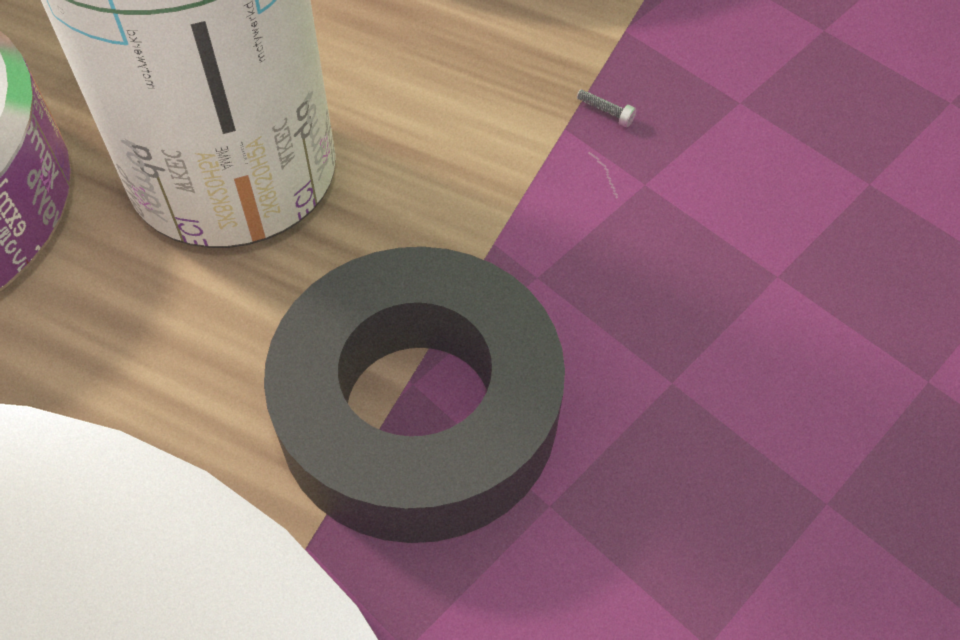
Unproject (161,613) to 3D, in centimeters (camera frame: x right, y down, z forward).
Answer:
(-6.0, 5.5, 18.4)

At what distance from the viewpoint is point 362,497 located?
18.8cm

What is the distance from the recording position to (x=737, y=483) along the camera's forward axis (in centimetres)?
21.1

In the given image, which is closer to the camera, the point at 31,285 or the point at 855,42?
the point at 31,285

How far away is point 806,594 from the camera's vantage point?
19.9cm

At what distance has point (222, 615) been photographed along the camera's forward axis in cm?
18.3

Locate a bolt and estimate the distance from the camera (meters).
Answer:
(609, 107), 0.266 meters

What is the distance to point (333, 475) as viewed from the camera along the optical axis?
0.625ft

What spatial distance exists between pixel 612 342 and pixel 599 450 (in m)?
0.028

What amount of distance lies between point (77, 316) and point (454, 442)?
0.330ft

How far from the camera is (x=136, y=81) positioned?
7.60 inches

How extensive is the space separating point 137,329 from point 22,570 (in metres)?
0.062

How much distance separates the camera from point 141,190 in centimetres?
22.7

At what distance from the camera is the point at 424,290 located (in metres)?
0.214

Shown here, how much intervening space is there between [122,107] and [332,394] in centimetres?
7.3

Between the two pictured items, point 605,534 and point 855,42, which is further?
point 855,42

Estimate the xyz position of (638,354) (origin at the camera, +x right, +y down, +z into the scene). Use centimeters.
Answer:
(3.7, 0.8, 22.9)

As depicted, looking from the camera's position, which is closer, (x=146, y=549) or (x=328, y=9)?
(x=146, y=549)
